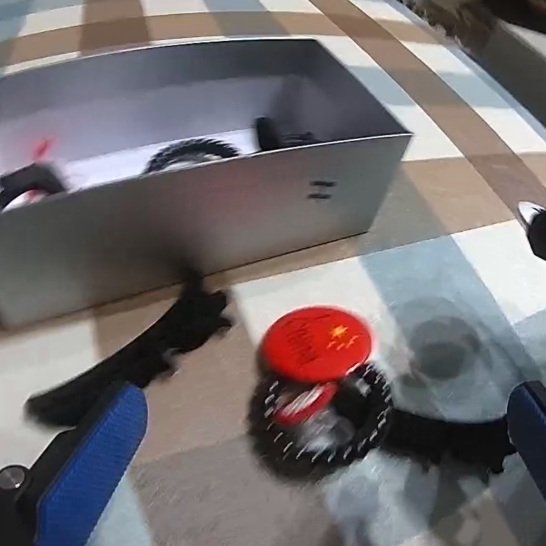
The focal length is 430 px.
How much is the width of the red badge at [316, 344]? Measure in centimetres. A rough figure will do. 4 cm
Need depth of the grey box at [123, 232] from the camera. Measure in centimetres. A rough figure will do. Somewhere near 14 cm.
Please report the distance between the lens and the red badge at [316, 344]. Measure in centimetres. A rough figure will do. The red badge at [316, 344] sits about 16 cm away.
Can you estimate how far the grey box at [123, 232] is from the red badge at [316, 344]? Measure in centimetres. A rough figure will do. Roughly 8 cm.
